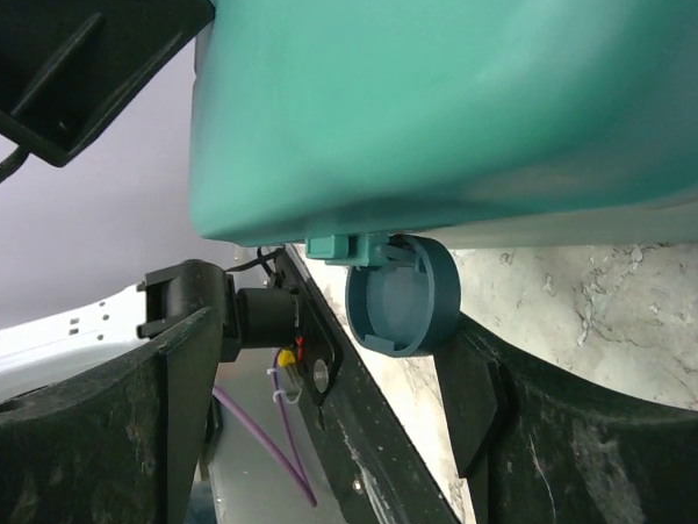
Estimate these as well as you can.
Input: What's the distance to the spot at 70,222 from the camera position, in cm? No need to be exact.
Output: 62 centimetres.
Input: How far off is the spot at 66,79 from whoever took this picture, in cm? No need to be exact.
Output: 16 centimetres.
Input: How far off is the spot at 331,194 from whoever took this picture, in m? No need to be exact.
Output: 0.08 metres.
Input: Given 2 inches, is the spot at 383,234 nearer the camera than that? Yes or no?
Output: No.
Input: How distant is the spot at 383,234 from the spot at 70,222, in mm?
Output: 641 millimetres.
